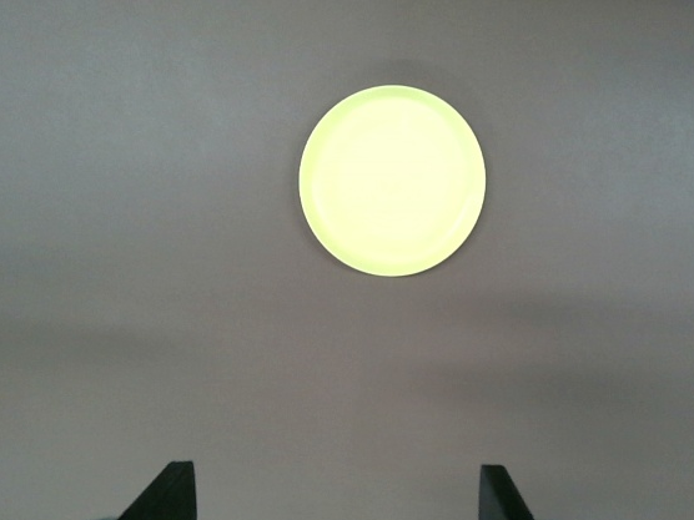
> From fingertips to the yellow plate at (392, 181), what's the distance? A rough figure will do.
38cm away.
